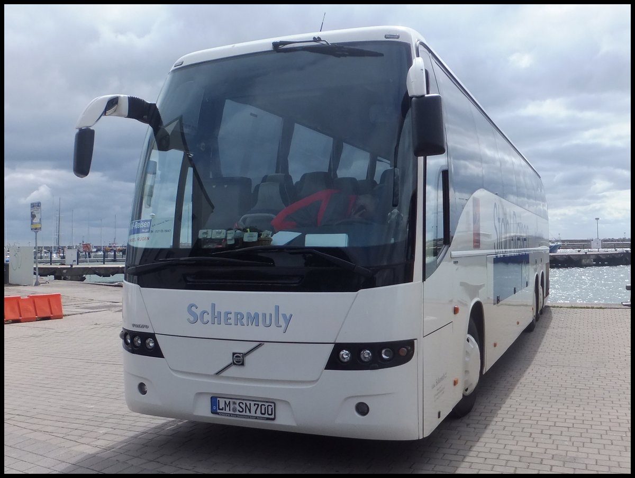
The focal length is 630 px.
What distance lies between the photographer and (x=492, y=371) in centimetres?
923

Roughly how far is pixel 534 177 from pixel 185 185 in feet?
33.7

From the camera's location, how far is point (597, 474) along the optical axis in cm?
475

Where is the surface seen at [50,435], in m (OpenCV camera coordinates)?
(-2.60, 1.91, 6.11)

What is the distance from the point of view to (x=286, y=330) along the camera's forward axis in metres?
4.57

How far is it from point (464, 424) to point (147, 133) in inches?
162

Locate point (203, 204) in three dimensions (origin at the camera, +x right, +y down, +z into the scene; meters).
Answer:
(-0.90, -0.28, 5.01)

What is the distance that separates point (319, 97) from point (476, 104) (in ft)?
11.0

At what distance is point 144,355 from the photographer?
5.14 metres

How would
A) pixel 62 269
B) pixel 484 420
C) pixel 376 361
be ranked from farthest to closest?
1. pixel 62 269
2. pixel 484 420
3. pixel 376 361

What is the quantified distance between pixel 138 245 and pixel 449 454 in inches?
123

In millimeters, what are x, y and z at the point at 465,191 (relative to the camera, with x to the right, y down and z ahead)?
(1475, -468, 6250)

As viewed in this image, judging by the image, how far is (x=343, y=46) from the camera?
5.02 m

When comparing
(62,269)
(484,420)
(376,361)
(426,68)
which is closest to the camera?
(376,361)

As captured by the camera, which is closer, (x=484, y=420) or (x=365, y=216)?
(x=365, y=216)

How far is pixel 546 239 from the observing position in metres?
15.7

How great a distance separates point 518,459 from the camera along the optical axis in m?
5.11

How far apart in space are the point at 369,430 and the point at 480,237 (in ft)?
10.1

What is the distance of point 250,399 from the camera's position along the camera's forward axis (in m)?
4.70

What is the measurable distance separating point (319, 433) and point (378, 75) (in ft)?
8.93

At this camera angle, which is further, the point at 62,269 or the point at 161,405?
the point at 62,269

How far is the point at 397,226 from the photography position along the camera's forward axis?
4535 millimetres

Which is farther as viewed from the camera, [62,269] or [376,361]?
[62,269]
